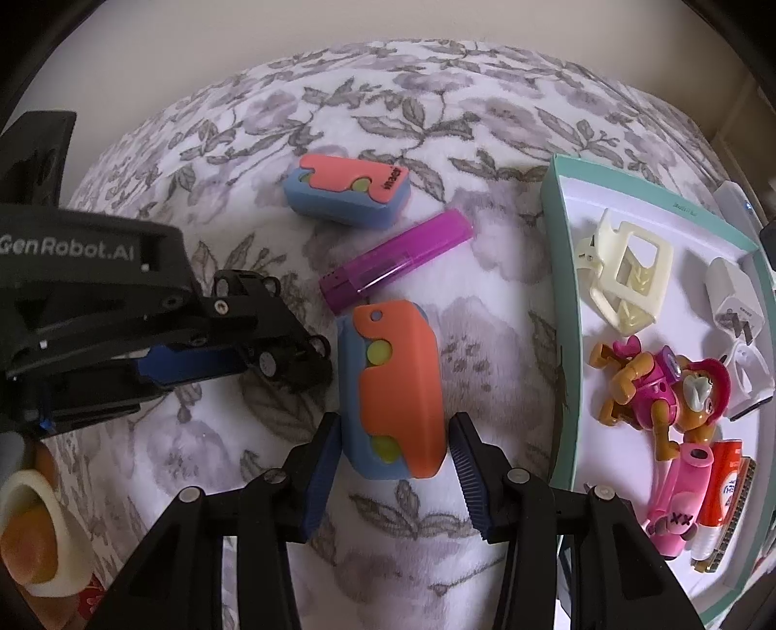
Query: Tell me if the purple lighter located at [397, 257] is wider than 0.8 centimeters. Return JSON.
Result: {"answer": true}
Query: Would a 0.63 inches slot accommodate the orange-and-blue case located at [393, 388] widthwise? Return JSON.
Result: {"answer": false}
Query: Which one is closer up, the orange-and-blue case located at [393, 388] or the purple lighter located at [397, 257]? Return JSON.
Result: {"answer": "orange-and-blue case"}
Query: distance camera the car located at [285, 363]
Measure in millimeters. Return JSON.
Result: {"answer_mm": 113}
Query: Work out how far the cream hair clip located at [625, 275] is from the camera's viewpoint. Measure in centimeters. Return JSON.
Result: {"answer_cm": 12.7}
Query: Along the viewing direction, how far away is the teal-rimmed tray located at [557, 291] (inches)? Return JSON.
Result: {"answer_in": 5.0}
